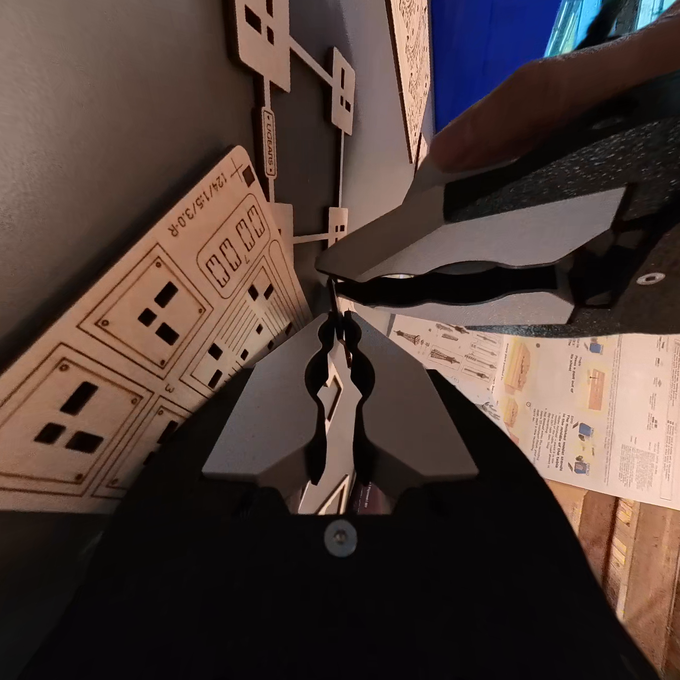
Between the spot at (278, 244) and the spot at (119, 342), the one more in the foreground is the spot at (119, 342).
A string stretched from the spot at (279, 292) to the spot at (323, 9) would measure 11.1 centimetres.
Between the spot at (404, 181) and the spot at (279, 292), the lens is nearest to the spot at (279, 292).
From where the picture was taken, the spot at (187, 467) is about 6.5 centimetres away.
The photo places the spot at (618, 302) at a depth of 9.8 centimetres.
Taking depth into account, the spot at (119, 342) and the spot at (618, 302) are 14.8 centimetres apart.
